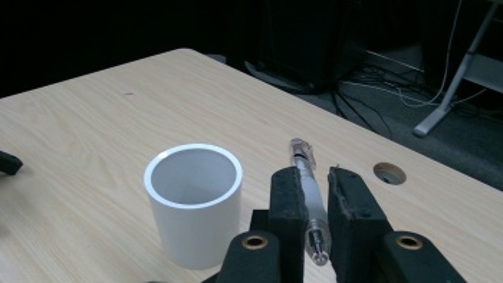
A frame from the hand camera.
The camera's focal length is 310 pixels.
To fit around the white cup at (193, 173), the fingers should spread seven centimetres.
At its longest, the white cup at (193, 173) measures roughly twelve centimetres.
From where the picture was taken, the pen at (316, 232) is about nine centimetres away.
